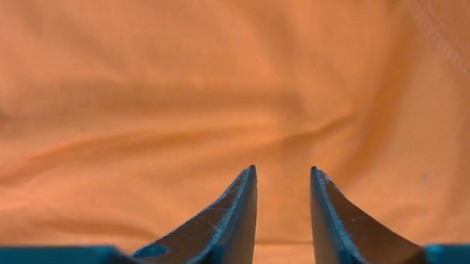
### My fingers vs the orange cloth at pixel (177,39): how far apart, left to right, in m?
0.052 m left

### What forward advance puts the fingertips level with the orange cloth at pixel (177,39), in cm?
around 7.3 cm

